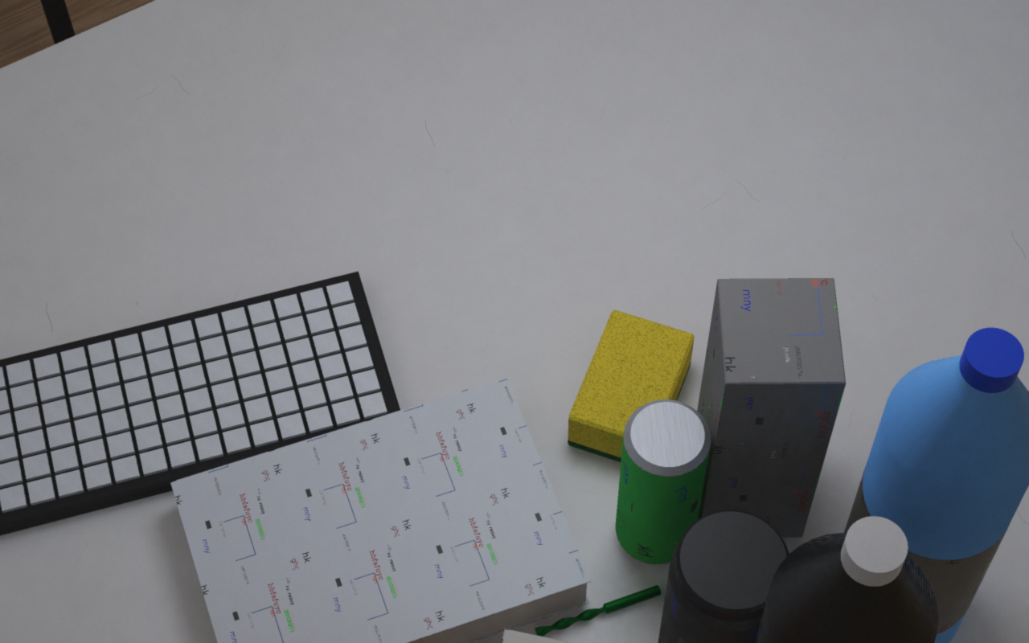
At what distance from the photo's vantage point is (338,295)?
133.8 cm

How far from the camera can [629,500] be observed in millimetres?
1184

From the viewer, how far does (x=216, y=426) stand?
1286mm

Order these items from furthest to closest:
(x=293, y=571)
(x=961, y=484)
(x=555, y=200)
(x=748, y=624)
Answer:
(x=555, y=200) → (x=293, y=571) → (x=748, y=624) → (x=961, y=484)

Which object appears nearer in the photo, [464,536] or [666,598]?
[666,598]

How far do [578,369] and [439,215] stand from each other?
0.167 metres

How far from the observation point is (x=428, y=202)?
140.2 centimetres

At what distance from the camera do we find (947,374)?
99.6 cm

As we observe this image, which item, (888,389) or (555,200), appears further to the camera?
(555,200)

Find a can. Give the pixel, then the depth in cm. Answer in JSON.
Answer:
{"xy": [660, 478], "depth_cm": 113.7}

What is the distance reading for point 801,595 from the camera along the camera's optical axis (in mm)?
953

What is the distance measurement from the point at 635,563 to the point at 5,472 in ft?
1.396

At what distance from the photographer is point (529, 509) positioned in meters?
1.228

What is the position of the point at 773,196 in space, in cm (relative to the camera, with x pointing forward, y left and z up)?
(140.3, -19.3, 9.3)

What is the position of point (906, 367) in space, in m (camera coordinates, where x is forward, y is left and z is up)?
(1.324, -0.275, -0.032)

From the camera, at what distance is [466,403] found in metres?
1.270

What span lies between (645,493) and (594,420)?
4.28 inches

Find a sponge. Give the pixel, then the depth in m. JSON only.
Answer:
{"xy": [626, 380], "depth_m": 1.273}

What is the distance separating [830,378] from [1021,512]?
258mm
